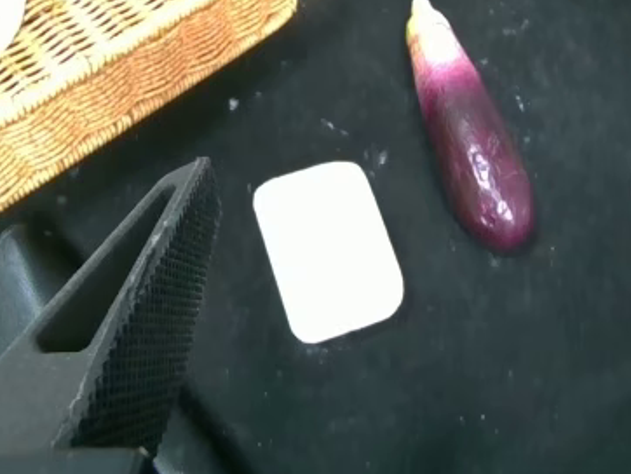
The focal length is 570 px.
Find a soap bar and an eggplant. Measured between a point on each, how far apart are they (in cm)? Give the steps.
Soap bar: pixel (333, 262), depth ≈ 27.9 cm
Eggplant: pixel (485, 178), depth ≈ 29.8 cm
Gap in the image plane ≈ 8.9 cm
Depth gap = 29.8 − 27.9 = 1.9 cm
Total distance = √(gap in the image plane² + depth gap²) = √(8.9² + 1.9²) = 9.1 cm
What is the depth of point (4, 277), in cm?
23.7
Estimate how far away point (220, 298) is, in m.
0.28
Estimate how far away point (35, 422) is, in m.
0.06
